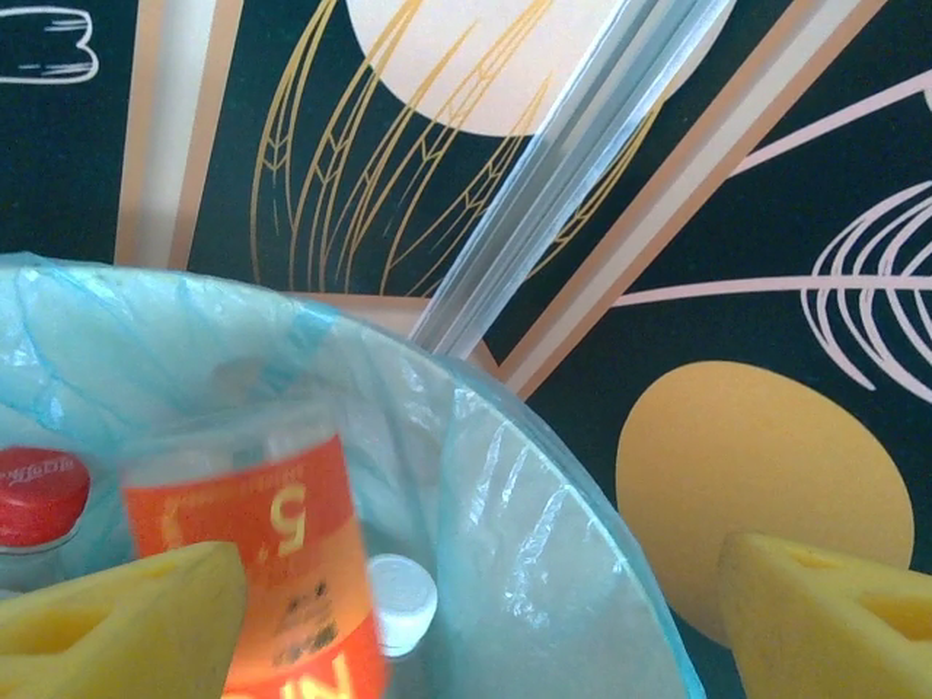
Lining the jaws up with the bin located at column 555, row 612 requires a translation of 3 cm to the right and 8 cm down.
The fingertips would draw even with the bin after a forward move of 6 cm.
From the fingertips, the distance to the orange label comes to 7 cm.
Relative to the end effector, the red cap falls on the left.
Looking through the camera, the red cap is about 17 cm away.
